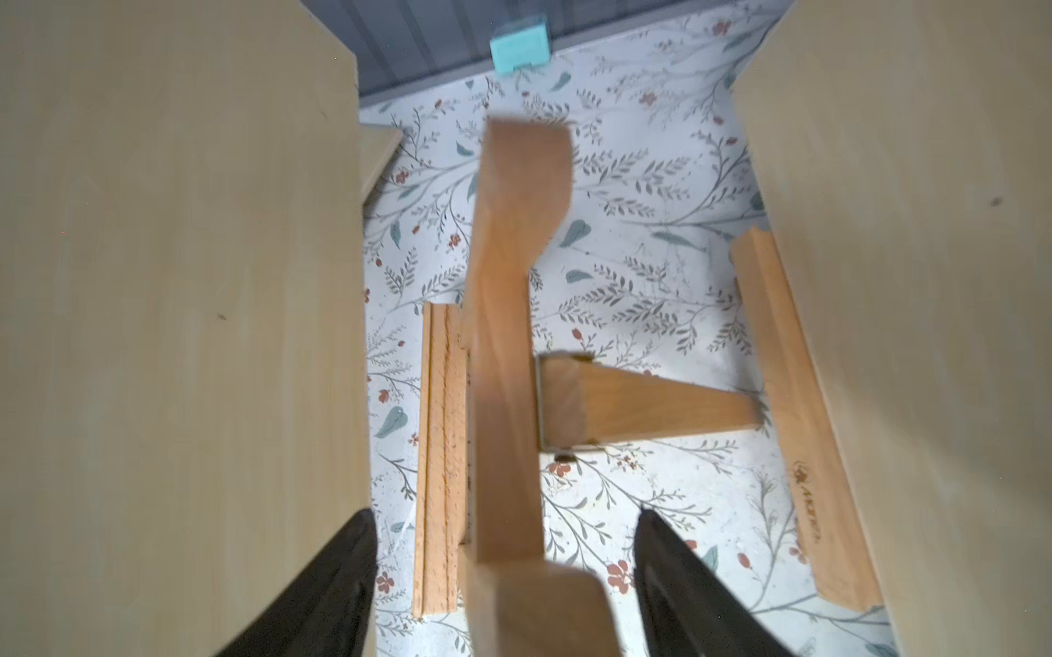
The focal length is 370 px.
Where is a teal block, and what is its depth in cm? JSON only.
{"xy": [516, 49], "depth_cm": 37.4}
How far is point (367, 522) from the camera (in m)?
0.084
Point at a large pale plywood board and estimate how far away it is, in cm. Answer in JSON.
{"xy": [893, 99], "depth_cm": 16.7}
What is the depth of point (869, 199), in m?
0.176
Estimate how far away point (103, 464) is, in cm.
10.8
